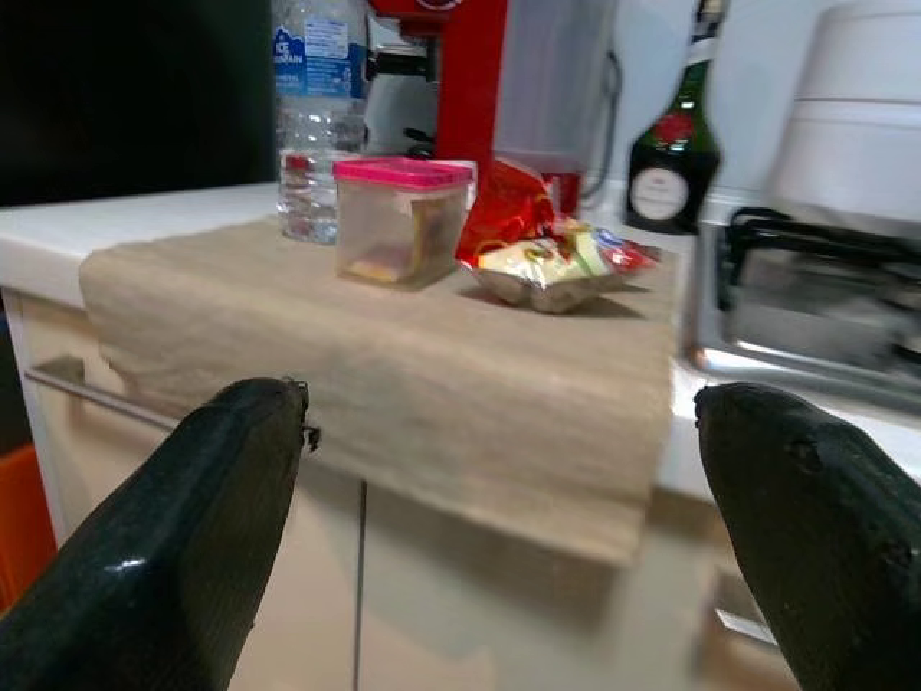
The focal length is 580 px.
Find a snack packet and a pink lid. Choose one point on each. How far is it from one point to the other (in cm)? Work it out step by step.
Snack packet: at (541, 259), depth ≈ 30.3 cm
Pink lid: at (407, 173), depth ≈ 30.1 cm
Difference in the image plane ≈ 8.3 cm
Depth difference = 30.3 - 30.1 = 0.2 cm
Total distance = sqrt(difference in the image plane^2 + depth difference^2) = sqrt(8.3^2 + 0.2^2) = 8.3 cm
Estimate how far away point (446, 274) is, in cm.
35.9
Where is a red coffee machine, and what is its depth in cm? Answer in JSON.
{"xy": [520, 75], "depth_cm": 53.1}
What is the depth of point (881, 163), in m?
0.418
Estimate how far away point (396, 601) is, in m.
0.342
